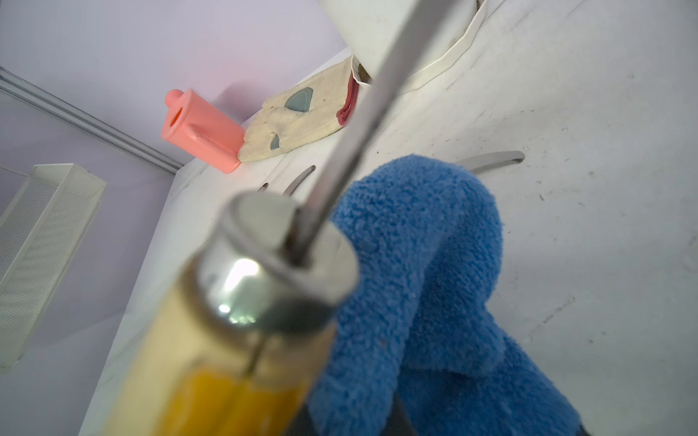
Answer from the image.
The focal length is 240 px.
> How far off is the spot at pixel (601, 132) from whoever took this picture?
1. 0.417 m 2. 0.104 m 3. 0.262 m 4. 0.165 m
4
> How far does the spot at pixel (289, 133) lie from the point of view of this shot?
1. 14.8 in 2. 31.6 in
1
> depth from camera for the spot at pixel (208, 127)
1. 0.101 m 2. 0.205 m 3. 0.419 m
3
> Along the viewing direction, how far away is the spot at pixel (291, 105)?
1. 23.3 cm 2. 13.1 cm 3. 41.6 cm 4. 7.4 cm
3
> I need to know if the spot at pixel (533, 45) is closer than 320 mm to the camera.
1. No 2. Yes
2
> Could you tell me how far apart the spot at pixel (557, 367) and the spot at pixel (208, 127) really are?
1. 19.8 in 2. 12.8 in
1
